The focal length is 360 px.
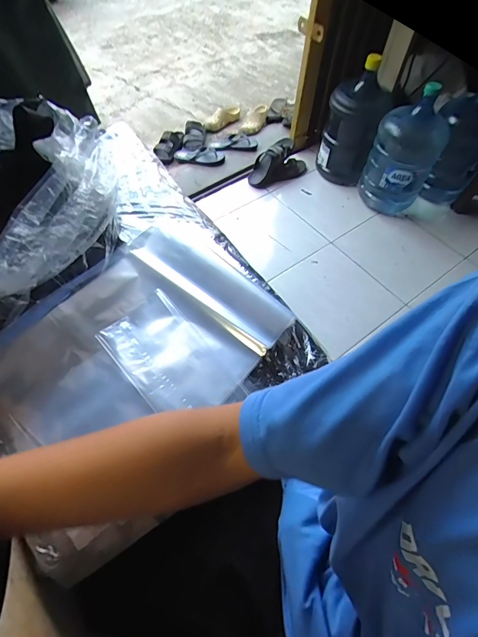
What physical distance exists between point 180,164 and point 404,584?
1.920 metres

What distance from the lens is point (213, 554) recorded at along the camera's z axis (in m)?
0.440

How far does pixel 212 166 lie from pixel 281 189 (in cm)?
41.8

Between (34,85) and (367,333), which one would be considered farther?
(367,333)

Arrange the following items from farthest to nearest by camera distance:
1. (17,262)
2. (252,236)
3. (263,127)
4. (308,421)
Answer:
(263,127)
(252,236)
(17,262)
(308,421)

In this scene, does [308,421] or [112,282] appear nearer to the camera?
[308,421]

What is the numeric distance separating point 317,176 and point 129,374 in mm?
1536

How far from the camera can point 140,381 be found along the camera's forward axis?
1.697ft

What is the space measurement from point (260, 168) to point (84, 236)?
4.120 feet

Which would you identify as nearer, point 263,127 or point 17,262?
point 17,262

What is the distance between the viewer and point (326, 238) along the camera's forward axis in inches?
60.66

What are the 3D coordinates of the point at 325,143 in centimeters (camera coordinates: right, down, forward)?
(39.5, -79.6, 162.1)

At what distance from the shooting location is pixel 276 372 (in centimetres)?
53.8

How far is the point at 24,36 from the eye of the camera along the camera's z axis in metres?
0.762

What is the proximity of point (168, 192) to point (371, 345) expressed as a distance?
695 mm

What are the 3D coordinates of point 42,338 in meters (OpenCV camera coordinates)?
(-0.296, 0.030, 0.536)

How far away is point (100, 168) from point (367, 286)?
111.3 centimetres

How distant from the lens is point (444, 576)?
0.199m

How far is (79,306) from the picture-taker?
575 mm

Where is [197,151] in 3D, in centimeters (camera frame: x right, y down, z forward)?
(-21.5, -86.0, 182.9)

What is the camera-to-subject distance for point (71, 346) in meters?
0.544

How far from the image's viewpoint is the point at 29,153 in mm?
586

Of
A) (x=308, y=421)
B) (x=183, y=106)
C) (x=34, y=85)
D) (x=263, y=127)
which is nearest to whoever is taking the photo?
(x=308, y=421)
